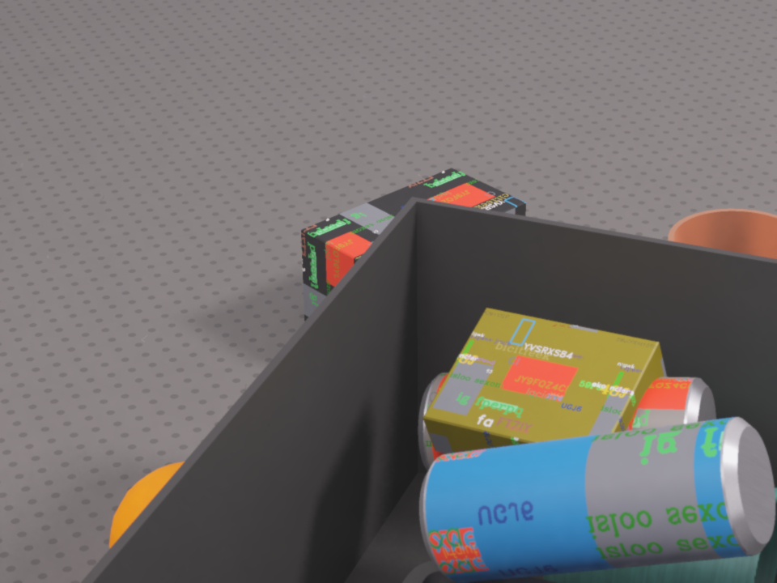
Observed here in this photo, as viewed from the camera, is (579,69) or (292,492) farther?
(579,69)

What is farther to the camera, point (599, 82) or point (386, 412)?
point (599, 82)

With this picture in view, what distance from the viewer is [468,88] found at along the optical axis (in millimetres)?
1497

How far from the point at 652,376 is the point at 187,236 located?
0.50 m

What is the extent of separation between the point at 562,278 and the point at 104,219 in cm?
46.6

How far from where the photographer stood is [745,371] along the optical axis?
92.7cm

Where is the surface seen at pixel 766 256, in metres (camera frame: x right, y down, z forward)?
(0.217, -0.020, 1.077)

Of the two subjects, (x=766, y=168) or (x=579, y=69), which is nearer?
(x=766, y=168)

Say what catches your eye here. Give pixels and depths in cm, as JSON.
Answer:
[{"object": "box", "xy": [539, 384], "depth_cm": 86.6}]

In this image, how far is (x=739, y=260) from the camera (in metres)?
0.90

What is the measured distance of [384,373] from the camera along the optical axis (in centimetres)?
95.4

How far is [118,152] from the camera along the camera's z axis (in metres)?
1.40

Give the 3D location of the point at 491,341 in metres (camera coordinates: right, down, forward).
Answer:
(0.049, 0.024, 0.892)

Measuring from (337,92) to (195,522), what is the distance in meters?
0.77

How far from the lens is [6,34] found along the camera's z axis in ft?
5.28

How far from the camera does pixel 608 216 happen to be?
4.276ft

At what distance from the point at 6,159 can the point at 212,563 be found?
0.68 meters

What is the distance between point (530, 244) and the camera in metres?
0.94
